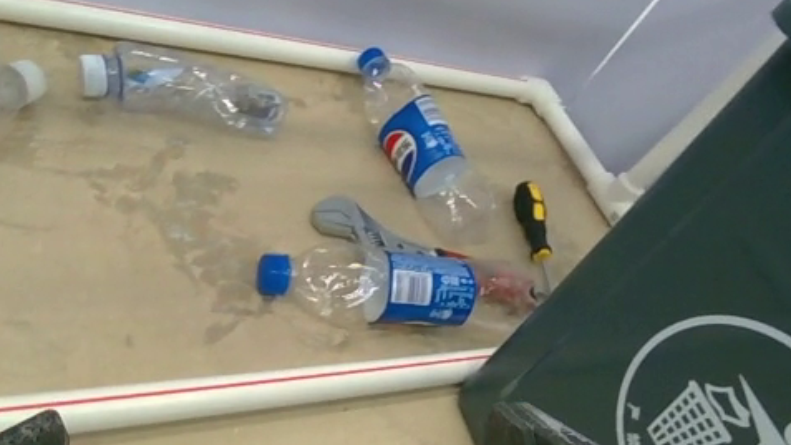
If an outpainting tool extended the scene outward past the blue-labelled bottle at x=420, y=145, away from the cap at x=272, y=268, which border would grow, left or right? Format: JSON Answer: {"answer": "right"}
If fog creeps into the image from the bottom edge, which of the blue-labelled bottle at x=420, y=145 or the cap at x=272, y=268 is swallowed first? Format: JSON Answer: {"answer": "the cap"}
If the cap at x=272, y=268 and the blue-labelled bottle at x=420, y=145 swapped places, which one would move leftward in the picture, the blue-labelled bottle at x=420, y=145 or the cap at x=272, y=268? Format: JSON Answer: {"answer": "the blue-labelled bottle"}
